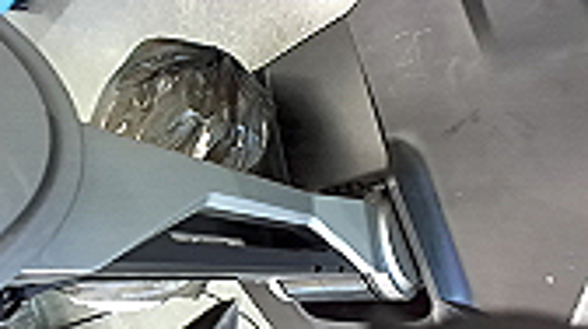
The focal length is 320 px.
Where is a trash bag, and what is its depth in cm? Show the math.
Pixel: (183, 103)
Edge pixels: (112, 74), (267, 121)
Apparent span = √((267 - 112)² + (121 - 74)²) = 162 px
Real span ≈ 20.1 cm
Depth = focal length × real span / apparent span = 320 × 20.1 / 162 = 39.7 cm
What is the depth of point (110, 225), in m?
0.143
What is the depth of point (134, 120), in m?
0.398
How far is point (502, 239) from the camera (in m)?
0.332
